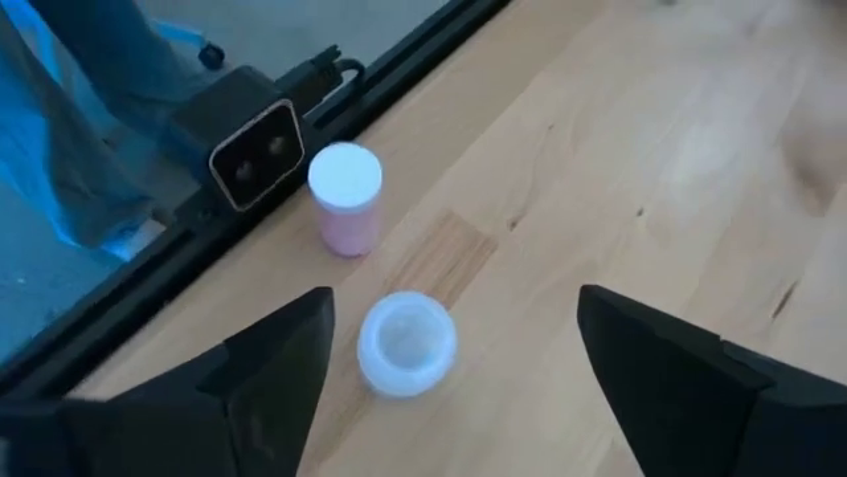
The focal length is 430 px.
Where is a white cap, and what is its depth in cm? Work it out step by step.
Pixel: (406, 337)
Edge pixels: (407, 292), (407, 396)
Span in the image = 396 − 292 = 104 px
Actual span ≈ 3.3 cm
Distance = focal length × actual span / span in the image = 430 × 3.3 / 104 = 13.6 cm
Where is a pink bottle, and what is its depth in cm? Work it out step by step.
Pixel: (346, 170)
Edge pixels: (315, 200), (377, 200)
Span in the image = 377 − 315 = 62 px
Actual span ≈ 2.2 cm
Distance = focal length × actual span / span in the image = 430 × 2.2 / 62 = 15.3 cm
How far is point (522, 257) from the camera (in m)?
0.221
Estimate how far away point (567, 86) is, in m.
0.269
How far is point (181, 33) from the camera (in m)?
1.171
